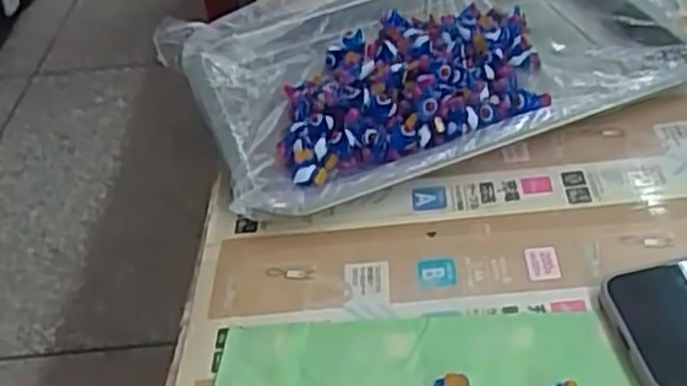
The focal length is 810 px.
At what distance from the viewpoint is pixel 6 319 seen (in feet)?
5.116

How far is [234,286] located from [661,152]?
0.855ft

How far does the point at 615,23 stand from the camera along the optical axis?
1.834ft

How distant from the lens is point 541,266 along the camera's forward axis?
1.366 feet

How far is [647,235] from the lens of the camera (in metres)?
0.423

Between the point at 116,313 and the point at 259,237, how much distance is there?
3.717 feet

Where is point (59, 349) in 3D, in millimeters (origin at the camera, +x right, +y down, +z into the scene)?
(-501, 277, 1478)

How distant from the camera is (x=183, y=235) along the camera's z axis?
1.689 meters

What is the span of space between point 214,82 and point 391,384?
0.270m

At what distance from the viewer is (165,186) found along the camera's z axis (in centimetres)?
184.4

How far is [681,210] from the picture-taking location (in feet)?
1.434

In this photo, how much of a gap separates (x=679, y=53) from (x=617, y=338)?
231mm

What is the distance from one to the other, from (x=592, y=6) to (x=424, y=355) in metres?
0.324

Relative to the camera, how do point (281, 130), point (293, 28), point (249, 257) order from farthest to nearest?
1. point (293, 28)
2. point (281, 130)
3. point (249, 257)

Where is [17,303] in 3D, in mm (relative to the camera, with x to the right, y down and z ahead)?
(-614, 208, 1584)

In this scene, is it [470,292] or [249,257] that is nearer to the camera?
[470,292]

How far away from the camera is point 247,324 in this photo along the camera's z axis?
16.28 inches

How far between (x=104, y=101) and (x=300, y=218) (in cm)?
192.1

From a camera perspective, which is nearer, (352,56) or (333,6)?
(352,56)

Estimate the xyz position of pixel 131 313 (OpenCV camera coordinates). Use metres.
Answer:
(-0.384, 0.218, 1.510)

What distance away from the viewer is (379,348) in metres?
0.387

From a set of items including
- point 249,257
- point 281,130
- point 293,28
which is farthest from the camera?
point 293,28

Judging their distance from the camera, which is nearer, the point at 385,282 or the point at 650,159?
the point at 385,282
